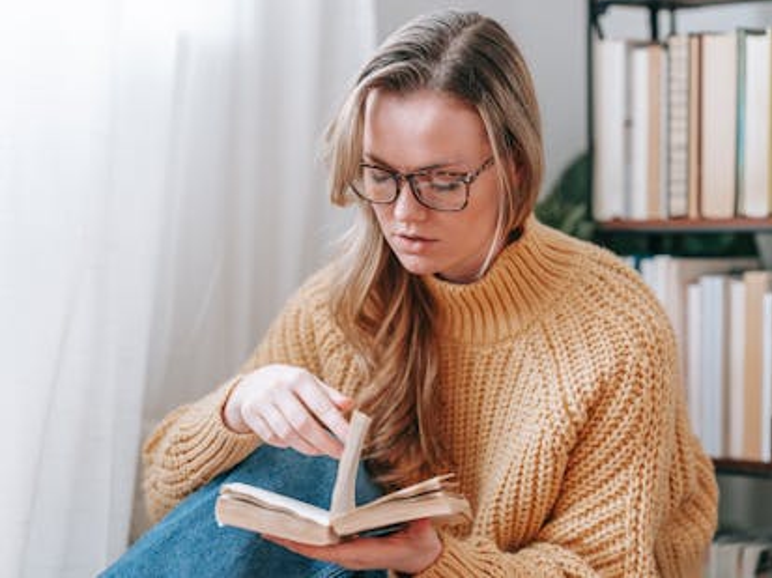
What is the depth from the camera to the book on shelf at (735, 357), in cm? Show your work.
Edge pixels: (736, 280), (736, 458)
Physical size across the line of sight ≈ 25.0 cm
Size in the image = 458 - 280 = 178 px
Focal length ≈ 1520 px
Depth = focal length × physical size / size in the image = 1520 × 25.0 / 178 = 213.5 cm
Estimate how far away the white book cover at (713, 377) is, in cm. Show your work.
Edge pixels: (714, 275), (713, 456)
Physical size across the line of sight ≈ 25.5 cm
Size in the image = √((714 - 713)² + (456 - 275)²) = 181 px
Depth = focal length × physical size / size in the image = 1520 × 25.5 / 181 = 214.1 cm
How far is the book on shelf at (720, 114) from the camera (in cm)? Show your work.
Edge pixels: (719, 33), (717, 219)
Physical size across the line of sight ≈ 26.1 cm
Size in the image = √((719 - 717)² + (219 - 33)²) = 186 px
Depth = focal length × physical size / size in the image = 1520 × 26.1 / 186 = 213.3 cm
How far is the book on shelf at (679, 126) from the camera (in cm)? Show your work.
Edge pixels: (681, 34), (682, 216)
Physical size across the line of sight ≈ 26.0 cm
Size in the image = √((682 - 681)² + (216 - 34)²) = 182 px
Depth = focal length × physical size / size in the image = 1520 × 26.0 / 182 = 217.1 cm
